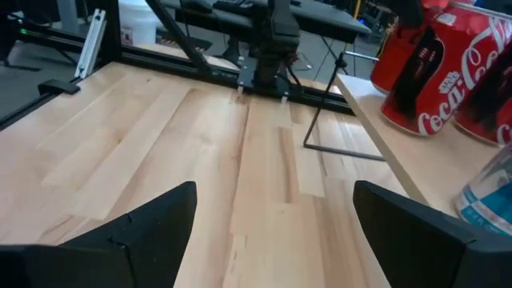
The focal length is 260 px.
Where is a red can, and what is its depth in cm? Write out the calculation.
Pixel: (465, 39)
Endpoints: (418, 43), (472, 87)
Apparent span = √((472 - 418)² + (87 - 43)²) = 70 px
Physical span ≈ 6.4 cm
Depth = focal length · physical span / apparent span = 260 · 6.4 / 70 = 23.8 cm
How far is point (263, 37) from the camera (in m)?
0.547
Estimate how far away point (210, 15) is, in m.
0.944
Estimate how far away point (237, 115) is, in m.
0.527
